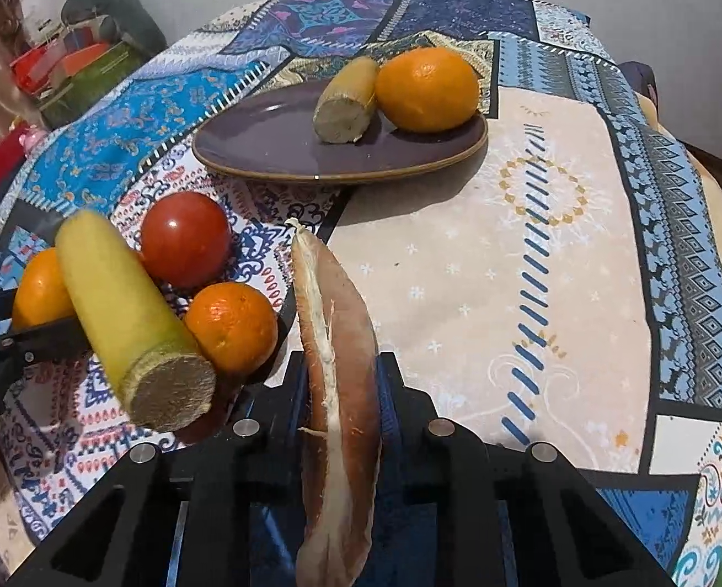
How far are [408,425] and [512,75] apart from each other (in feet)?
1.105

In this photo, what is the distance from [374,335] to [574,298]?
0.093 m

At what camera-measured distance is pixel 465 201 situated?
0.547 feet

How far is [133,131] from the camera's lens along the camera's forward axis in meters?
0.248

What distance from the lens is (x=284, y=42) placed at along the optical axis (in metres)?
0.325

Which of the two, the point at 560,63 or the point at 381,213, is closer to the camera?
the point at 381,213

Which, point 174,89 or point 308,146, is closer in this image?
point 308,146

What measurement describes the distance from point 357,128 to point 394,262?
0.093 m

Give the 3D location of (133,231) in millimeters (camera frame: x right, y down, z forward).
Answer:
(-150, -40, 187)

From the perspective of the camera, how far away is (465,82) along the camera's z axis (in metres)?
0.169

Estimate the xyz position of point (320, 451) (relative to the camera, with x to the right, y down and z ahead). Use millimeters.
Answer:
(-10, 43, 85)

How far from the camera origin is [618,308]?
0.415ft

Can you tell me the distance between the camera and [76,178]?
0.752ft

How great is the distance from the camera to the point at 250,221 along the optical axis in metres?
0.177

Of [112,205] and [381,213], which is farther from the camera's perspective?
[112,205]

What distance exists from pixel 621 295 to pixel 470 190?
3.82 inches

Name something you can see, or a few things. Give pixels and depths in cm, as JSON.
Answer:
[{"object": "pink grapefruit wedge", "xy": [340, 357], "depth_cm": 10.1}, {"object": "purple plate", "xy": [266, 141], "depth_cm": 20.5}, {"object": "patterned patchwork cloth", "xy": [541, 257], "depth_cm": 14.6}, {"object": "tomato", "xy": [186, 238], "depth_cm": 13.6}, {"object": "small orange", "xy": [232, 326], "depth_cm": 11.6}]

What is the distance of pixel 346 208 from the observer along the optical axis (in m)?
0.169
